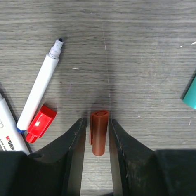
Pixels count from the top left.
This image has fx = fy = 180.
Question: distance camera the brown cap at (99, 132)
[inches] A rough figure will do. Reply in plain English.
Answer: From the lens, the brown cap at (99, 132) is about 6 inches away.

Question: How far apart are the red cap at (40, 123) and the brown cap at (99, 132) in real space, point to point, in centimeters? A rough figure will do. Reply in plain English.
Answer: A straight line from the red cap at (40, 123) to the brown cap at (99, 132) would be 5 centimeters long.

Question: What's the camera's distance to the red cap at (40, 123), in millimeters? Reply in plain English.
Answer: From where the picture was taken, the red cap at (40, 123) is about 138 millimeters away.

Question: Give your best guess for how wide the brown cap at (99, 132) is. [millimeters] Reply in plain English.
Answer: A grasp on the brown cap at (99, 132) requires a jaw opening of about 14 millimeters.

